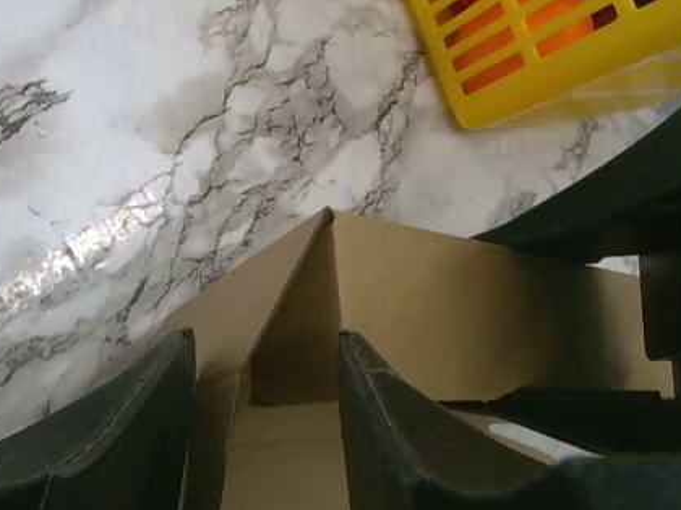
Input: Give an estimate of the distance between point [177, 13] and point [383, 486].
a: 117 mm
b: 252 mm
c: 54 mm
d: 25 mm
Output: b: 252 mm
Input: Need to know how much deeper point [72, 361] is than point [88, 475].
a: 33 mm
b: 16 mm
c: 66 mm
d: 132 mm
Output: d: 132 mm
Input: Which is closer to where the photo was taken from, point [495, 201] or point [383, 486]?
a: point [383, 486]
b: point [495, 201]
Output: a: point [383, 486]
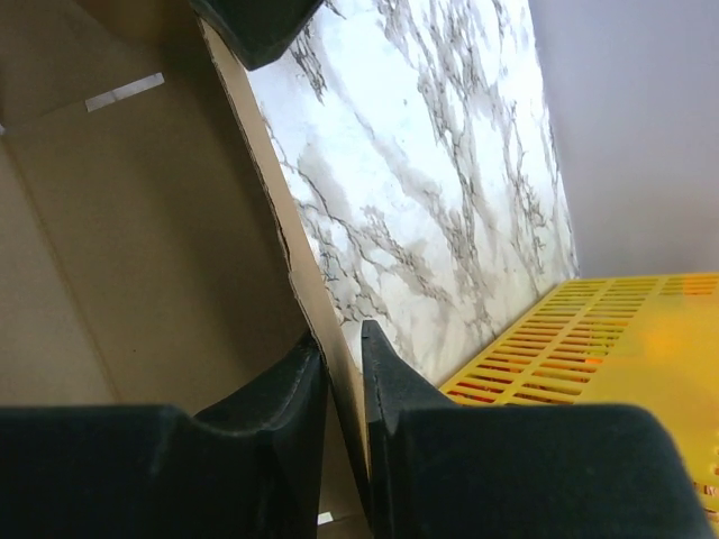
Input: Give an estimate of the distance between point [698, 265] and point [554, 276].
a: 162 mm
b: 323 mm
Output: a: 162 mm
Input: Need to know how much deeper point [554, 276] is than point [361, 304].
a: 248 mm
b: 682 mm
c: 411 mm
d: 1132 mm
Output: a: 248 mm
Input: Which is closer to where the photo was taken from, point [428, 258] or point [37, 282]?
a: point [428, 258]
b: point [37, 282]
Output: b: point [37, 282]
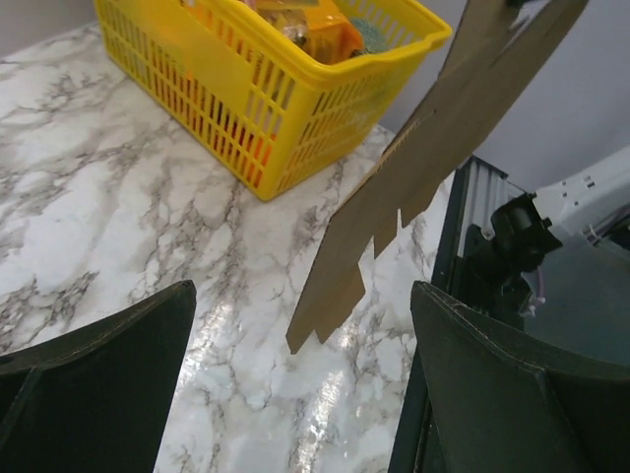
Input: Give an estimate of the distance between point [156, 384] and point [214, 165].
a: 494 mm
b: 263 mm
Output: a: 494 mm
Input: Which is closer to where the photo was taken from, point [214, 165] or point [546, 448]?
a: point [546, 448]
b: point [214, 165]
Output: a: point [546, 448]
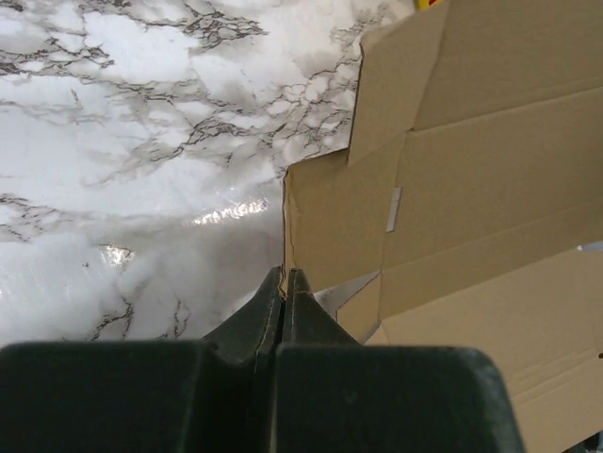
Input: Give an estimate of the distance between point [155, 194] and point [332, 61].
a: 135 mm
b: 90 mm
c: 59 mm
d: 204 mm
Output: d: 204 mm
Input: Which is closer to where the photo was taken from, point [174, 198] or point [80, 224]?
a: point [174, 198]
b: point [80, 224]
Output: b: point [80, 224]
